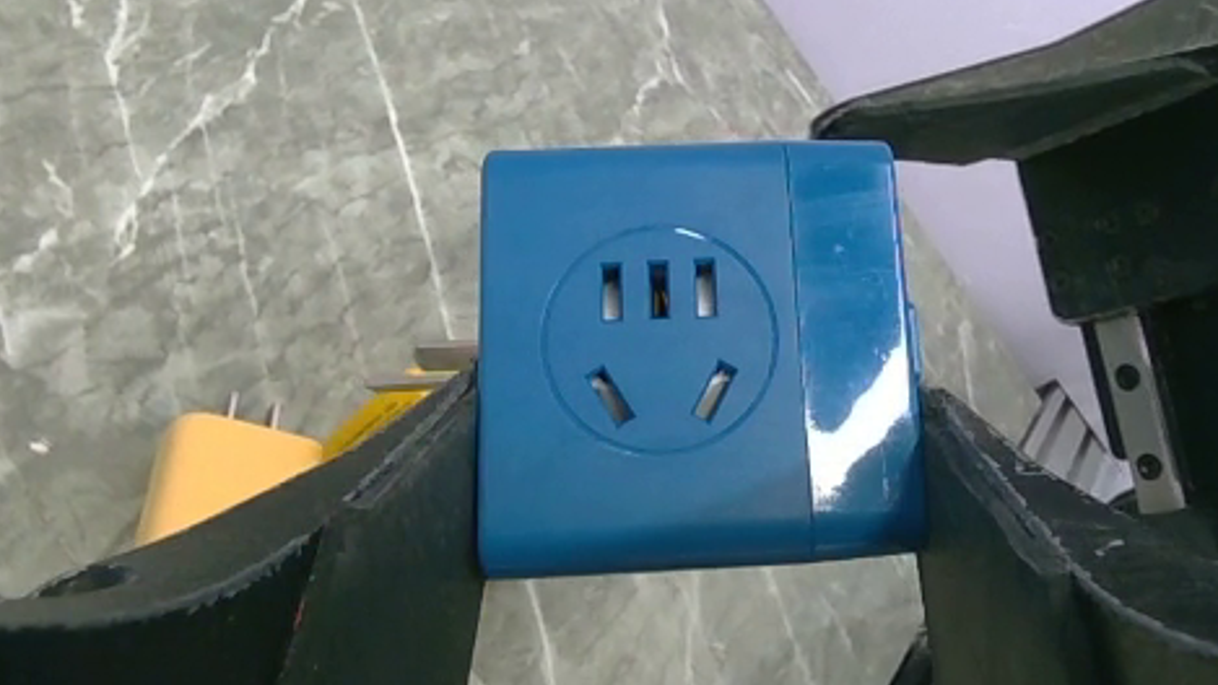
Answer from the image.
Would the blue cube plug make it through a 0.09 metres-wide passage?
Answer: Yes
